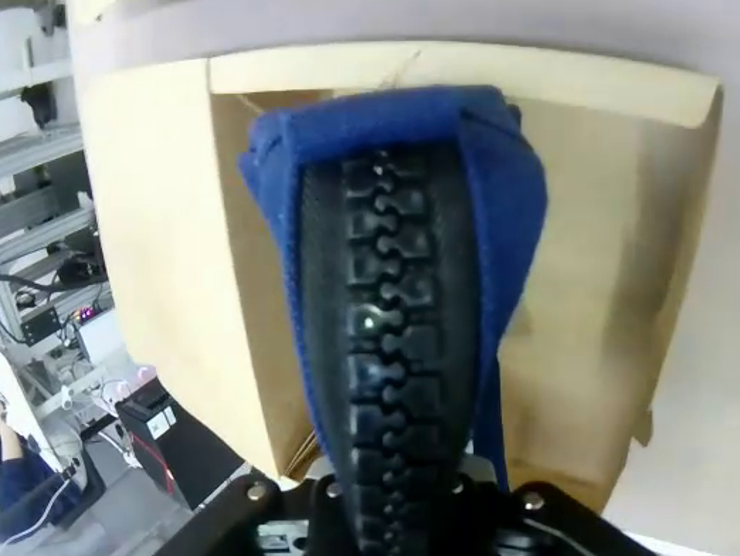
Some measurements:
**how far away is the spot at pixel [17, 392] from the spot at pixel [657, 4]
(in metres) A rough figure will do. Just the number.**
2.05

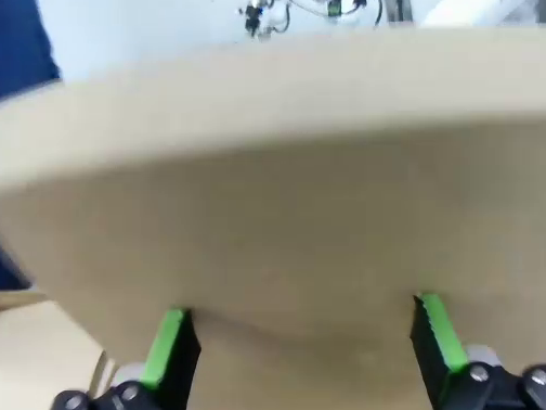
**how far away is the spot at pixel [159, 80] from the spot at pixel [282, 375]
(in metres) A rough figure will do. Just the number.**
0.13

